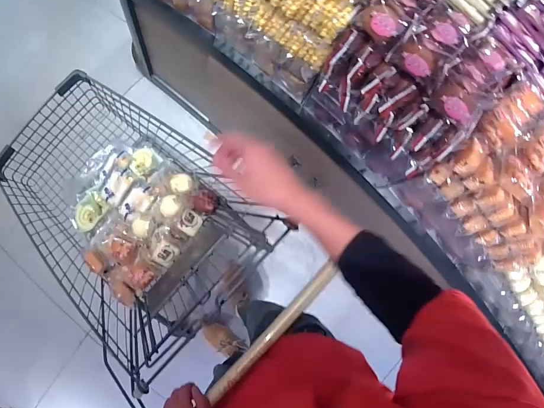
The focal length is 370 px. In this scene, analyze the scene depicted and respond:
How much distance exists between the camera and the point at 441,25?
56.0 centimetres

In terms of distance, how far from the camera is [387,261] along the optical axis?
0.458m

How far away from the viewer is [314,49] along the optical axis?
667mm

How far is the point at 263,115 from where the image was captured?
110.1 cm

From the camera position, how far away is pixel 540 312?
2.262ft

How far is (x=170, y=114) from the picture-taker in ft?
5.216

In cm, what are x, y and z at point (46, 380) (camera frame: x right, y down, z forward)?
(-107.0, 78.0, 132.9)

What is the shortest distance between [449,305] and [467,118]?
1.125ft

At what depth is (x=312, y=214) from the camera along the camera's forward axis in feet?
1.557

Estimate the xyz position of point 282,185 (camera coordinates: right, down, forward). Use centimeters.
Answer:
(1.4, -2.5, 48.9)

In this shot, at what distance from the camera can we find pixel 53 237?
842mm

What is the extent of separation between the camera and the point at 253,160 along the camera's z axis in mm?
502

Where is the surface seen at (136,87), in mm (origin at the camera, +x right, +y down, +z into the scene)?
(-626, -571, 1591)
